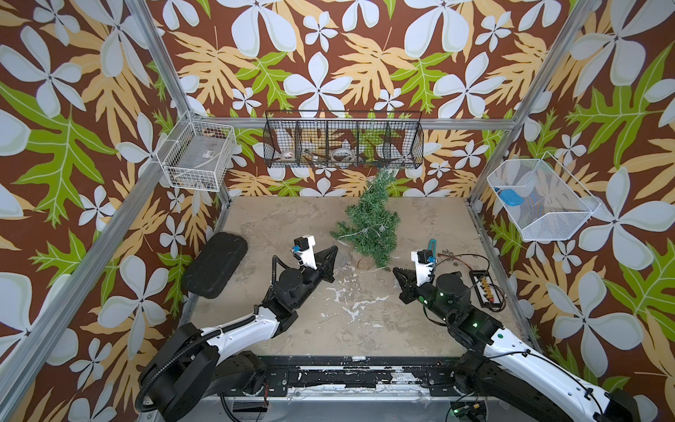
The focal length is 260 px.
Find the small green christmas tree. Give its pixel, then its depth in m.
(371, 227), 0.786 m
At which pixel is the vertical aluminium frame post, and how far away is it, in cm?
(511, 134), 97.7 cm
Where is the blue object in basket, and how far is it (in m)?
(509, 196), 0.881 m
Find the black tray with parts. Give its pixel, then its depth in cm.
(483, 280), 94.7 cm
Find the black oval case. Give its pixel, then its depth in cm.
(210, 272), 91.1 cm
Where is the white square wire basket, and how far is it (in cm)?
(198, 154), 87.5 cm
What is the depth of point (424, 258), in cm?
64.4
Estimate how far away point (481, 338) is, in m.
0.540
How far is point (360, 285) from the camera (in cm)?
95.5
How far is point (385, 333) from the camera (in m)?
0.854
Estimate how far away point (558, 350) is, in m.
0.787
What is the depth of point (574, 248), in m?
0.725
